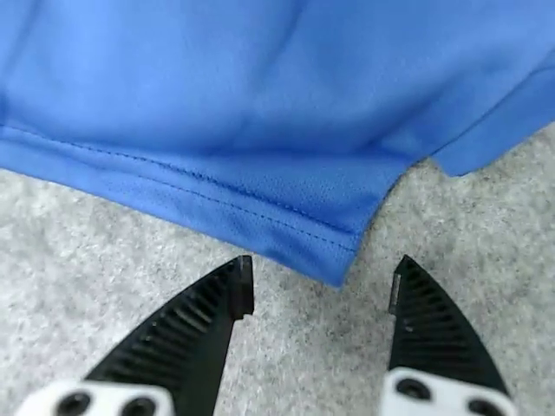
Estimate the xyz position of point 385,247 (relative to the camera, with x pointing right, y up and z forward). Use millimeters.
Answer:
(44, -16, 146)

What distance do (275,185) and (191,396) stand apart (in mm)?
78

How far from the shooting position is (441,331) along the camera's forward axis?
0.092 m

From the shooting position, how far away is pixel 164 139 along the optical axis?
0.139 meters

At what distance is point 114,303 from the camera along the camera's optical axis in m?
0.150

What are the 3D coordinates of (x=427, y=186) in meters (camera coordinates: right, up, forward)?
(0.058, 0.006, 0.144)

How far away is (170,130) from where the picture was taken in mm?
137

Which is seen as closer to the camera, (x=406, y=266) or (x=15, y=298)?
(x=406, y=266)

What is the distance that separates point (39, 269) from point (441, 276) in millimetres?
151

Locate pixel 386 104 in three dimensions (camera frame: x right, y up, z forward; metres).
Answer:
(0.040, 0.033, 0.131)

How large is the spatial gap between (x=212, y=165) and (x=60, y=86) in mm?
58

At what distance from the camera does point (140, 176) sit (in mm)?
143

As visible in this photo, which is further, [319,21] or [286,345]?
[286,345]

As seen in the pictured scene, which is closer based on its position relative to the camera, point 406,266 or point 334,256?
point 406,266

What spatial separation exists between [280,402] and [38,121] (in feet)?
0.449

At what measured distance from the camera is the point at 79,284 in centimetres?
15.0

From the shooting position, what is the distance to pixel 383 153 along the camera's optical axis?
0.141 metres

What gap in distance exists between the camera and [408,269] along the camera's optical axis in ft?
0.388

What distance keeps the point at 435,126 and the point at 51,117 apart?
0.134 meters

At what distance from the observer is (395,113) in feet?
0.437

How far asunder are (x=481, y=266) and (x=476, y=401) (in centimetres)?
8.7
